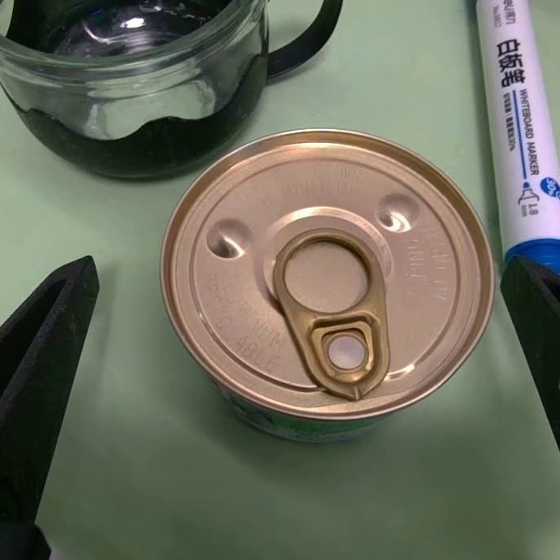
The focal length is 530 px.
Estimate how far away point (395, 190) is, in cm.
11.3
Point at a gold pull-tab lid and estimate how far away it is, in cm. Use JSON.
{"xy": [340, 338], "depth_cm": 10.0}
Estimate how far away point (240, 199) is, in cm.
11.4
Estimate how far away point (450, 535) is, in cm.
11.7
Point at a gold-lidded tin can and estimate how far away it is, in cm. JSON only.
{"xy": [329, 258], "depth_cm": 10.8}
